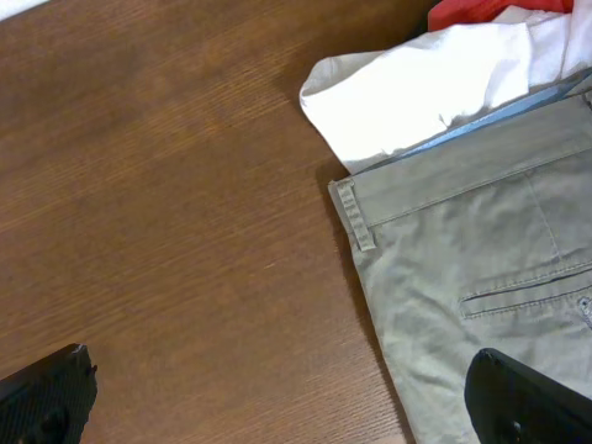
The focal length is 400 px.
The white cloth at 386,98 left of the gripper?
nope
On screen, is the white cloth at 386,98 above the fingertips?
yep
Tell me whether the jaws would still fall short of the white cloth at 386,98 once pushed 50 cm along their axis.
nope
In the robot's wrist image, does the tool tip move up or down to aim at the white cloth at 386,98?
up
